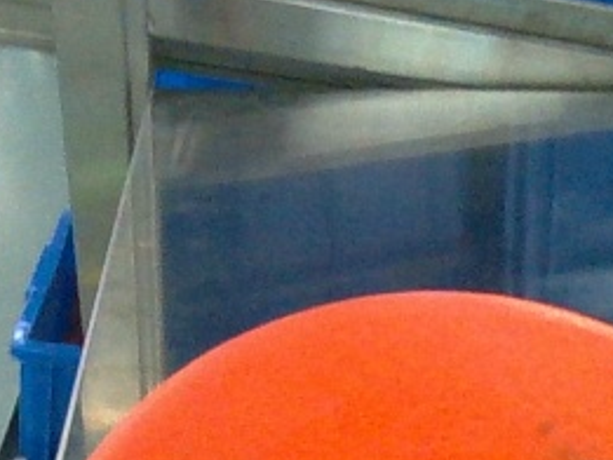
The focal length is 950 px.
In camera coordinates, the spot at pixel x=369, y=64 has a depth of 0.72 m.
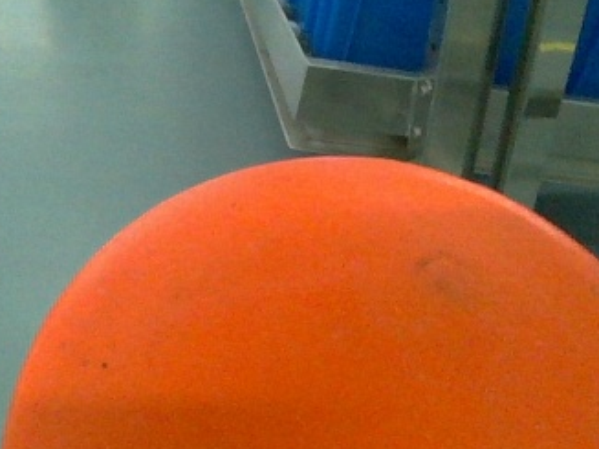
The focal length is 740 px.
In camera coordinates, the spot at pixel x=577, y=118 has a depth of 0.90 m.
